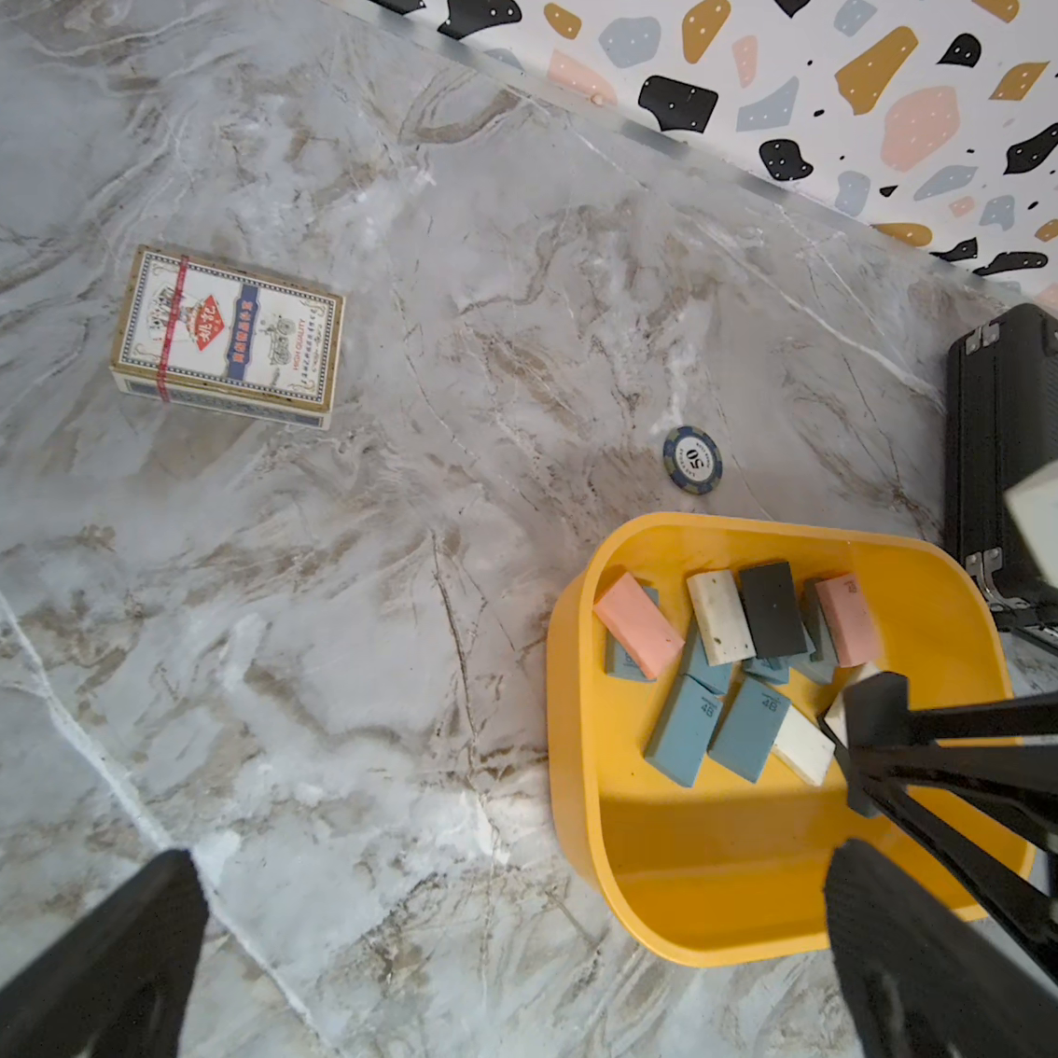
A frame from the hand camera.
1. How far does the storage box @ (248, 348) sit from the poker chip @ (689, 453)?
about 24.2 cm
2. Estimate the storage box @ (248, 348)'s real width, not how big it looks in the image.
about 6.2 cm
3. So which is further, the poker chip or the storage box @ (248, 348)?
the poker chip
